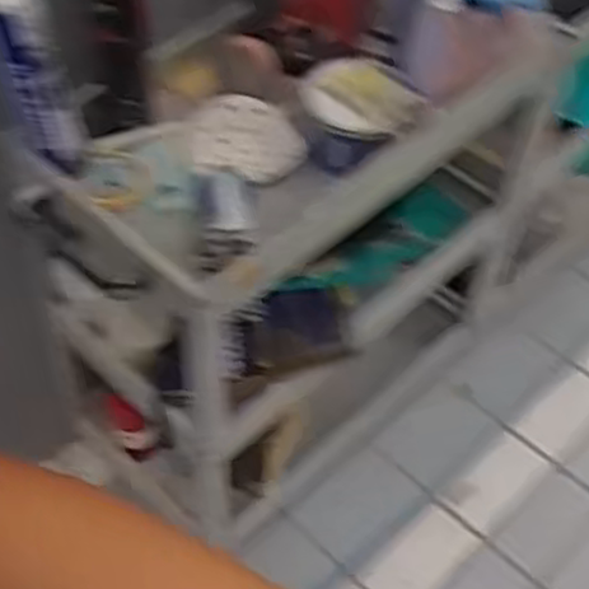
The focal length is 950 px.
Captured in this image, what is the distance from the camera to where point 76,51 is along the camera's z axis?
1.075m

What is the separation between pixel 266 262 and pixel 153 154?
8.17 inches

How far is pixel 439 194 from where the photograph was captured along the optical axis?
1498 millimetres

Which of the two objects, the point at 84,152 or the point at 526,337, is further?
the point at 526,337

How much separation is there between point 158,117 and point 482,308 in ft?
2.928

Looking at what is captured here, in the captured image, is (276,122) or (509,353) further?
(509,353)

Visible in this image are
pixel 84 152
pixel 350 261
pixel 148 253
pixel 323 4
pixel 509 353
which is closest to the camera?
pixel 148 253

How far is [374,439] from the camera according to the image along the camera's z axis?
1.589 meters

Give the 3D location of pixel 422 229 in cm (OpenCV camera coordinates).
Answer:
(19.8, -10.0, 147.8)

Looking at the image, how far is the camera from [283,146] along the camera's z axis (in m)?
1.166

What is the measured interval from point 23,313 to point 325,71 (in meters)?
0.479

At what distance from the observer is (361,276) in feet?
4.643

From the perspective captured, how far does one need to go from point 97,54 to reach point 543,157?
2.695 feet

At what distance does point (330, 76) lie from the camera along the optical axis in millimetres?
1176

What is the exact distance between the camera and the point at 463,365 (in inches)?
67.18

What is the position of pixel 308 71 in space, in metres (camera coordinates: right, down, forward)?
(0.017, -0.279, 1.199)

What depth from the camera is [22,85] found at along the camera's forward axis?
0.984m

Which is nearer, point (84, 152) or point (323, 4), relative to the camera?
point (84, 152)

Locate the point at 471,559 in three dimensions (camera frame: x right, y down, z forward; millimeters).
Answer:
(300, 449, 1617)

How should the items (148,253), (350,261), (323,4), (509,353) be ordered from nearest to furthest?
(148,253) → (323,4) → (350,261) → (509,353)

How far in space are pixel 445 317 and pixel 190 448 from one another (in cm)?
63.9

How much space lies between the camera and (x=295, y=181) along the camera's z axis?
1127mm

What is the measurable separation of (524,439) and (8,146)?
1064 mm
